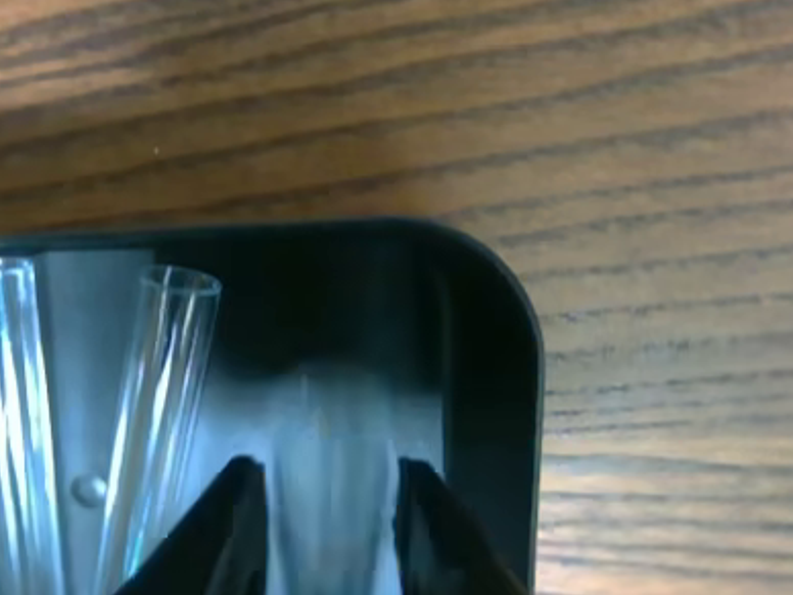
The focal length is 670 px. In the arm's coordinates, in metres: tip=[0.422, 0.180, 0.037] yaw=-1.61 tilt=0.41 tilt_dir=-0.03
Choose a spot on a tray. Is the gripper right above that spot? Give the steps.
Tray: at (483, 387)
Where the gripper would land: (351, 385)
Offset right in the picture ~ 0.028 m
Offset up in the picture ~ -0.001 m
Picture right, in the arm's axes = (cos(yaw), sin(yaw)) = (cos(-1.61), sin(-1.61)) = (-0.039, -0.999)
Picture up, in the arm's axes = (-sin(yaw), cos(yaw)) = (0.999, -0.039)
Move = offset right * picture right + offset up * picture up = 0.028 * (-0.039, -0.999) + (-0.001) * (0.999, -0.039) = (-0.002, -0.028) m
Target = tip + move = (0.422, 0.180) + (-0.002, -0.028) = (0.420, 0.152) m
Distance to move = sqrt((-0.002)**2 + (-0.028)**2) = 0.028 m
Lined up (within 0.02 m)? 0.028 >= 0.02, so no
